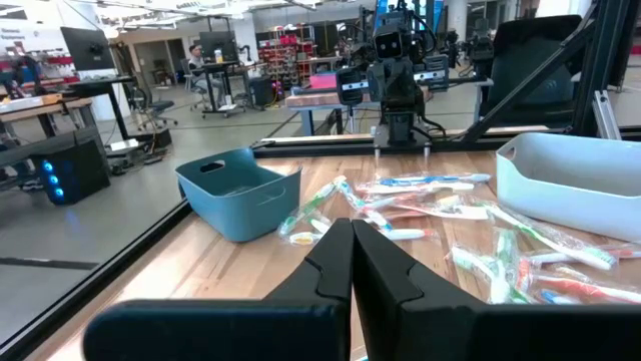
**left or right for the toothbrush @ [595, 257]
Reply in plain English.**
With respect to the fingers, the toothbrush @ [595, 257] is located on the right.

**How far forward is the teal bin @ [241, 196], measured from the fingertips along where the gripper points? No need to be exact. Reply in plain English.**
The along-axis distance from the fingertips to the teal bin works out to 0.29m.

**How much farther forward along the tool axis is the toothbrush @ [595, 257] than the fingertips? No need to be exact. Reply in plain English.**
Looking down the gripper's axis, the fingertips are behind the toothbrush @ [595, 257] by 0.19m.

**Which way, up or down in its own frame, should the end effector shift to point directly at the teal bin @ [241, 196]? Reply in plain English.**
For pointing at the teal bin @ [241, 196], the required vertical shift in the gripper's frame is down.

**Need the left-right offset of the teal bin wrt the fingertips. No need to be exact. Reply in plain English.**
The side offset from the fingertips to the teal bin works out to 0.12m left.

